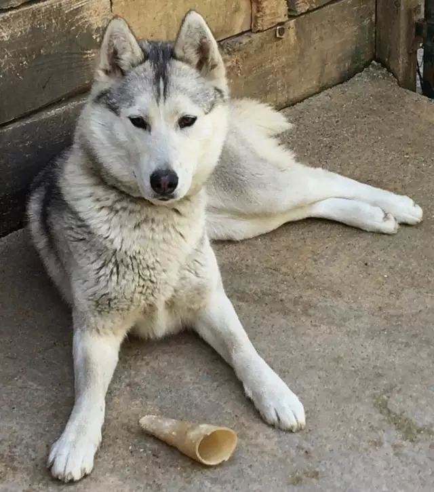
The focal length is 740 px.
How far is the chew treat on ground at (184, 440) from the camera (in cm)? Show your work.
Endpoints: (138, 424), (237, 442)
Real size ≈ 27.9 cm
Apparent size = √((237 − 138)² + (442 − 424)²) = 101 px
Depth = focal length × real size / apparent size = 740 × 27.9 / 101 = 204.4 cm
